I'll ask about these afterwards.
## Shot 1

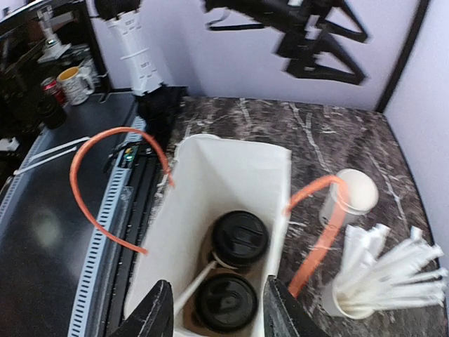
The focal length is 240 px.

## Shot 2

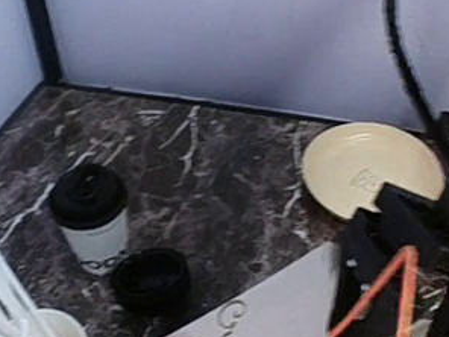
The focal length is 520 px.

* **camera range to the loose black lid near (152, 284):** 57.5 centimetres
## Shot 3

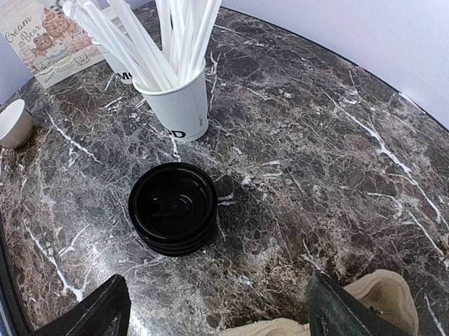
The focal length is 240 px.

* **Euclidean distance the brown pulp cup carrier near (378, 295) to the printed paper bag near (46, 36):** 72.6 centimetres
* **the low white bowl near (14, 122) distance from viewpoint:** 35.0 centimetres
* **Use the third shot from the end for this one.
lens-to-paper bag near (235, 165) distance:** 29.3 centimetres
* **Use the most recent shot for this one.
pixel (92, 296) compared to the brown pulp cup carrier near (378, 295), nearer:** pixel (92, 296)
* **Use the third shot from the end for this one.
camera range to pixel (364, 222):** 47.9 centimetres
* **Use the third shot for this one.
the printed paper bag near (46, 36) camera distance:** 38.6 centimetres
